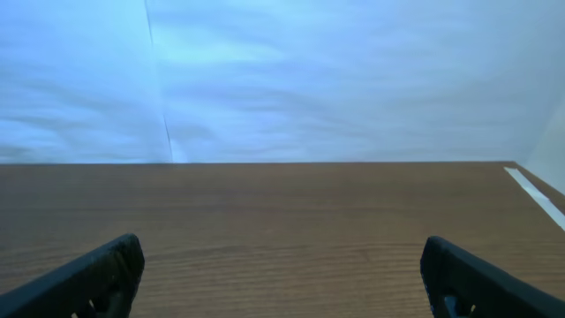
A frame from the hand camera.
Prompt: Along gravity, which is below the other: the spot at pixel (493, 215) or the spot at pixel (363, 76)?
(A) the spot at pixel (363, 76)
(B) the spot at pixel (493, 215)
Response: (B)

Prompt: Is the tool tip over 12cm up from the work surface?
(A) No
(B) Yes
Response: (B)

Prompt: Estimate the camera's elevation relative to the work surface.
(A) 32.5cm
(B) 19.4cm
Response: (A)

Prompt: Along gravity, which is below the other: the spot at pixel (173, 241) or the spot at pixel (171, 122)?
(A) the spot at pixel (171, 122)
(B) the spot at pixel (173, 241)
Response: (B)

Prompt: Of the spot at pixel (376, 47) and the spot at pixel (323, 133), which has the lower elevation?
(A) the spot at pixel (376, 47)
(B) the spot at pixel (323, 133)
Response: (B)

